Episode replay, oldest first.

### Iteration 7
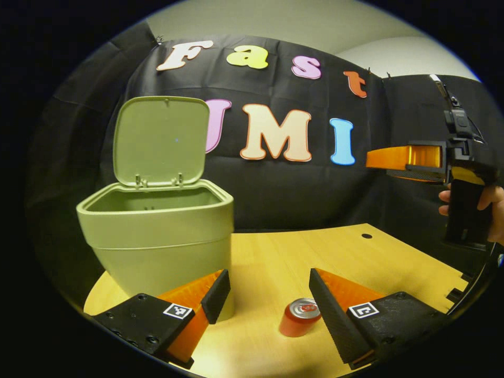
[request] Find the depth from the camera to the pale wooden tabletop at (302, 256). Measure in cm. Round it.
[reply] 46
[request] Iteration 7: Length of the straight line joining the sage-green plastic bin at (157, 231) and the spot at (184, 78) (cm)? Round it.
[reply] 83

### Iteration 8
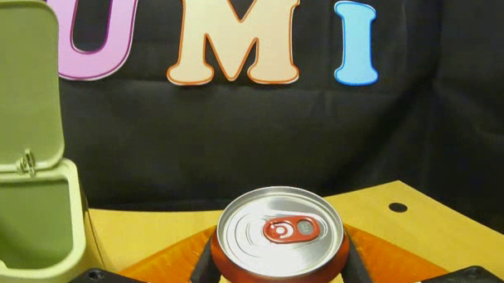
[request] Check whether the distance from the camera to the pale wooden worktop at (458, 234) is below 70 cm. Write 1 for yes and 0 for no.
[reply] 1
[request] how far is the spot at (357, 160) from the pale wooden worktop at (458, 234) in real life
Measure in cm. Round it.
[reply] 42
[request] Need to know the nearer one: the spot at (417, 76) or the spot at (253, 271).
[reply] spot at (253, 271)
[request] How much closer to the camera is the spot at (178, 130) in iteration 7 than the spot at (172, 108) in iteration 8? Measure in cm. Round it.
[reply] 31
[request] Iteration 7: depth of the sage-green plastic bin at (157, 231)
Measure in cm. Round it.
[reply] 15

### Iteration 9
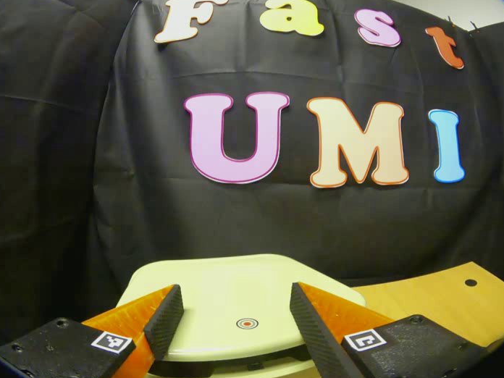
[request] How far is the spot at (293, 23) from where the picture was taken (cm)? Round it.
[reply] 58
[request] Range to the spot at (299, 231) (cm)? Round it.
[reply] 65
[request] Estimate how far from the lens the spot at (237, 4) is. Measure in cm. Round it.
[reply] 58

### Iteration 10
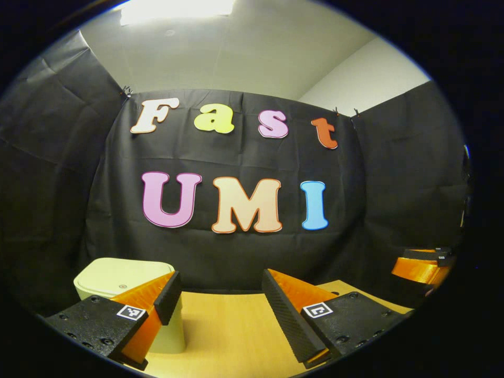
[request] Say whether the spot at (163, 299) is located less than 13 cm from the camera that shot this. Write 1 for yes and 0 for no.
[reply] 1
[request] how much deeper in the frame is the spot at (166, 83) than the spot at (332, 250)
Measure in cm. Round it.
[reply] 84
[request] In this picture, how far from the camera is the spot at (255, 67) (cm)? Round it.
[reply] 154
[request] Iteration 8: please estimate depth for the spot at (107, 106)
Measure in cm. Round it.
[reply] 56
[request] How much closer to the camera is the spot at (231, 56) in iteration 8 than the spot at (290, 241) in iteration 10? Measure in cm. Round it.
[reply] 15
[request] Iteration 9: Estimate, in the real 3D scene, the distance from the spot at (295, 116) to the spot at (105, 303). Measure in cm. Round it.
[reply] 106
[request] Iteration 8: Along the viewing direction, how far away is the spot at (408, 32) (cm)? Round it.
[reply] 66
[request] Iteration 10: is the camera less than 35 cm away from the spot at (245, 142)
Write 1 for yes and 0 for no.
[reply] 0
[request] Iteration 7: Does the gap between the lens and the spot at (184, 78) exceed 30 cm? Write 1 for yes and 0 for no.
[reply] 1
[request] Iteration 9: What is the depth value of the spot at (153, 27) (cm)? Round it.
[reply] 60
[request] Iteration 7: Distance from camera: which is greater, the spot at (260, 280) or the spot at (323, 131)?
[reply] spot at (323, 131)
